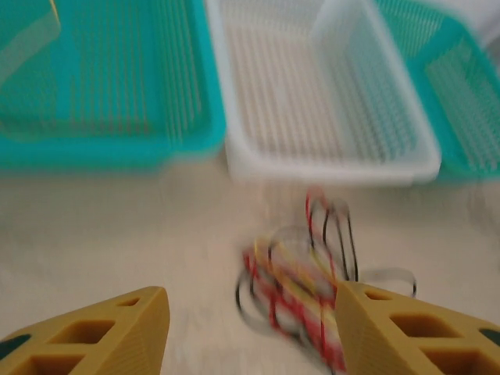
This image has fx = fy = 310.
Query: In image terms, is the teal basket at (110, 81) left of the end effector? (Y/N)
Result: Y
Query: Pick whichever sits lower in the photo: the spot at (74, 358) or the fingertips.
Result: the spot at (74, 358)
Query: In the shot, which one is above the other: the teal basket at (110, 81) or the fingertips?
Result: the teal basket at (110, 81)
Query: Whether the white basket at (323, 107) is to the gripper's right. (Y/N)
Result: Y
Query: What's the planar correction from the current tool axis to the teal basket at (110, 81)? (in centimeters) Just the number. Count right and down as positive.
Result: [-15.7, -2.8]
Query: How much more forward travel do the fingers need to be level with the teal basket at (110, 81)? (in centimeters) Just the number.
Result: 28.7
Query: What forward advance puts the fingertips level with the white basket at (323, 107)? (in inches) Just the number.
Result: 15.7
